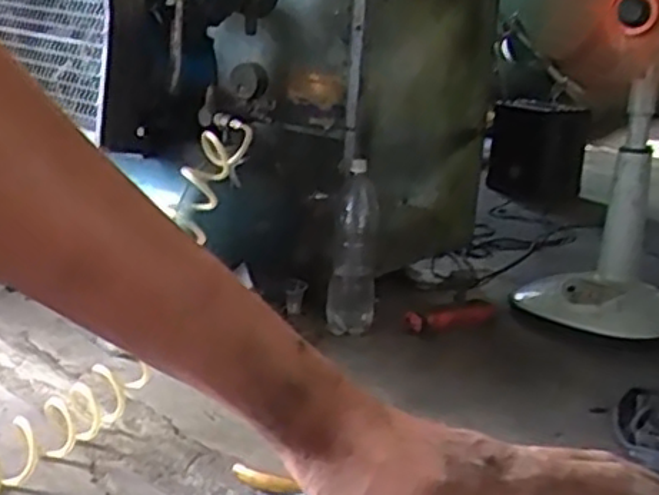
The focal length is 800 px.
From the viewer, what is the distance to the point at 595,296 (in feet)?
5.29

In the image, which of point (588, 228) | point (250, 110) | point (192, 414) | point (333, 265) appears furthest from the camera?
point (588, 228)

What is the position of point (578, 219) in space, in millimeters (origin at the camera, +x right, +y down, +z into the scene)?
(764, -86, 2479)

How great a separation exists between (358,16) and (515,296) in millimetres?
692

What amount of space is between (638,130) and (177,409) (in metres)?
1.02

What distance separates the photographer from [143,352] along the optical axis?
0.35 meters

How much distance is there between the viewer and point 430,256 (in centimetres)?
174.0

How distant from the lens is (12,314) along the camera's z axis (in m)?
1.44

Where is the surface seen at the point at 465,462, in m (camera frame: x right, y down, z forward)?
(0.058, 0.092, 0.345)

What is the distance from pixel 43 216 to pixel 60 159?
24mm

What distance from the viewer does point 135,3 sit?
1250 mm

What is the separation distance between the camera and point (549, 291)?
1700mm

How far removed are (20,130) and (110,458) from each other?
799 mm

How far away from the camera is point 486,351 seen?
60.70 inches

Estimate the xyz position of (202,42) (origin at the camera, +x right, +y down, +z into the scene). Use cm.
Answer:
(-21.2, -34.1, 133.4)

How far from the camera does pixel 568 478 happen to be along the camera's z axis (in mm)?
347

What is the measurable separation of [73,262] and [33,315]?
118.8 centimetres

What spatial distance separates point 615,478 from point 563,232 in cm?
210.6

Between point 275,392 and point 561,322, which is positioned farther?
point 561,322

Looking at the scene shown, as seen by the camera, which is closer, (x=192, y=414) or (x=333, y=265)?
(x=192, y=414)

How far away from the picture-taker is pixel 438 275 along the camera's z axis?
70.40 inches

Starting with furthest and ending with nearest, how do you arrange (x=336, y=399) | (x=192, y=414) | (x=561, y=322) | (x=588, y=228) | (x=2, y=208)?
(x=588, y=228) > (x=561, y=322) > (x=192, y=414) > (x=336, y=399) > (x=2, y=208)

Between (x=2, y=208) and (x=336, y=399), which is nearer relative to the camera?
(x=2, y=208)
